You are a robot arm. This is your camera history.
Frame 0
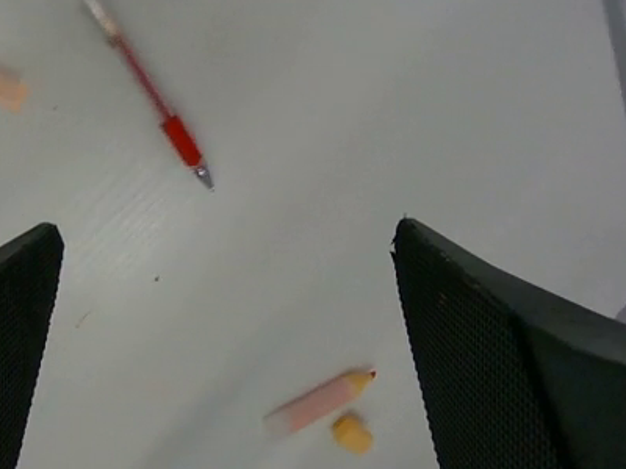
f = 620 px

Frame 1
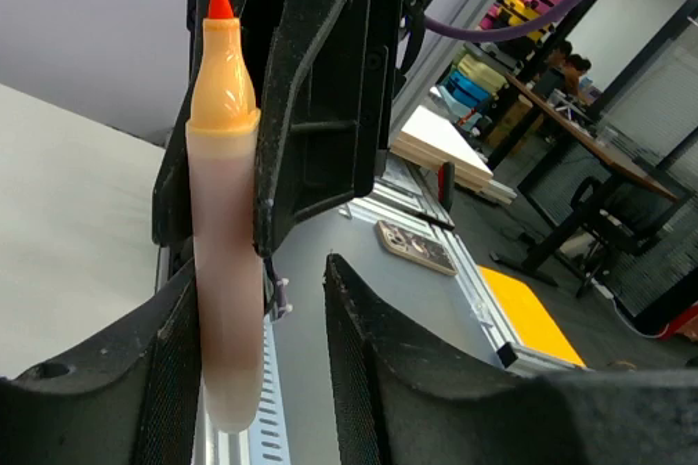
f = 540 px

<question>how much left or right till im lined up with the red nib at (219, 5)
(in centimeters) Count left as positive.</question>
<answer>0.8</answer>
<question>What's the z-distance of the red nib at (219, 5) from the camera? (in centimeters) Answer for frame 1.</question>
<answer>10.9</answer>
